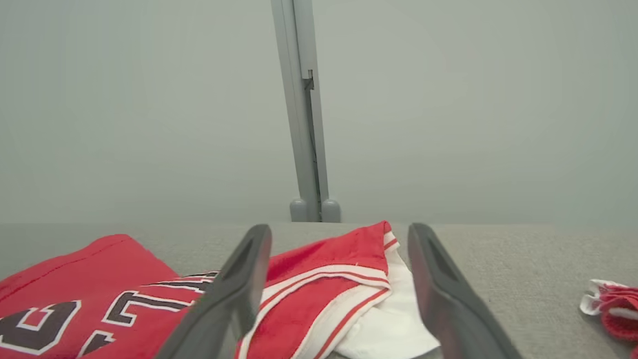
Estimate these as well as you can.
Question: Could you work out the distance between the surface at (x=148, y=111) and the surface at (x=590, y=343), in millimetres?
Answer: ~785 millimetres

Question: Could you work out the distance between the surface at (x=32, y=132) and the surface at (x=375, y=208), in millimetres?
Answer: ~802 millimetres

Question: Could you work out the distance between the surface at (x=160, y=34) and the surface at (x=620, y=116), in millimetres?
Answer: ~831 millimetres

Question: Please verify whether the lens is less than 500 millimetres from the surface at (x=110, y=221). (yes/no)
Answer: no

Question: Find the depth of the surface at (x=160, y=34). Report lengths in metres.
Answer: ~0.657 metres

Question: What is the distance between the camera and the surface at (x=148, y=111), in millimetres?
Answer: ~726 millimetres

